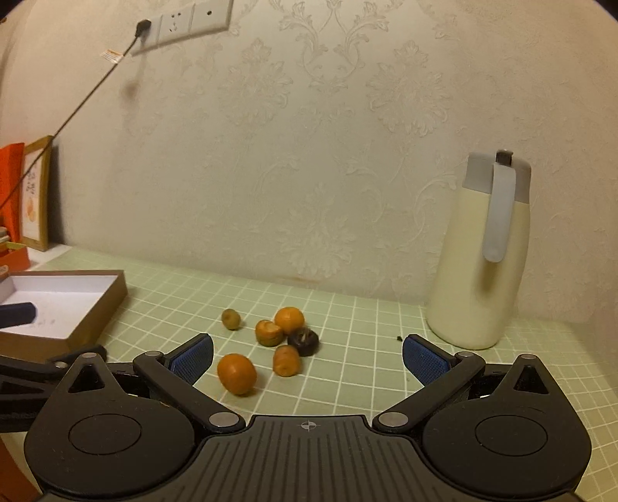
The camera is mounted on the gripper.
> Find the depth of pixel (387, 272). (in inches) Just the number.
19.5
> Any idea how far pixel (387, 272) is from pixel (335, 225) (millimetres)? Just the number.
123
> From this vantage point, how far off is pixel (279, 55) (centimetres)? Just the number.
40.0
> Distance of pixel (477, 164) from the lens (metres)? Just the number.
0.312
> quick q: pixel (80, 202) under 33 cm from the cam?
No.
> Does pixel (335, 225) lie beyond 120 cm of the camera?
No.
